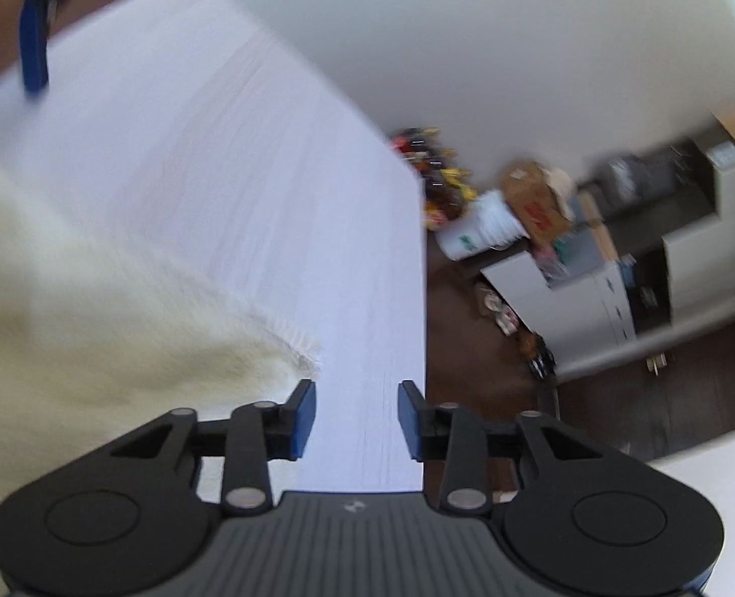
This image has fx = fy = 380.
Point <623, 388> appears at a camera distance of 2.541 m.
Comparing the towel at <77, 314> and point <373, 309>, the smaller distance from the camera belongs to the towel at <77, 314>.
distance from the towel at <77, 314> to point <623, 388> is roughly 3.401 m
